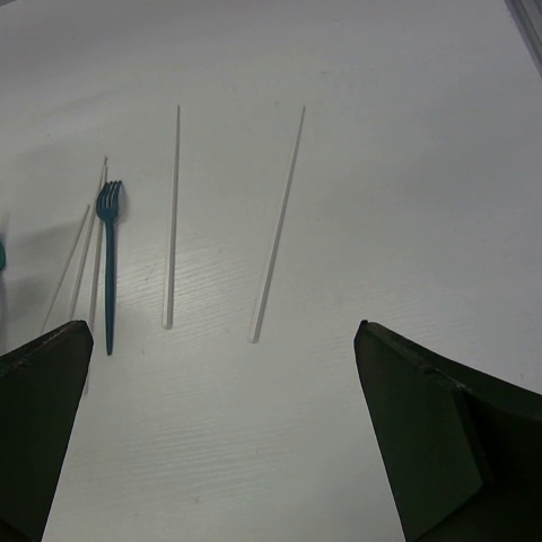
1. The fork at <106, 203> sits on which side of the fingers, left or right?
Left, no doubt.
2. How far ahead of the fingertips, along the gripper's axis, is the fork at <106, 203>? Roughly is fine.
0.26 metres or so.
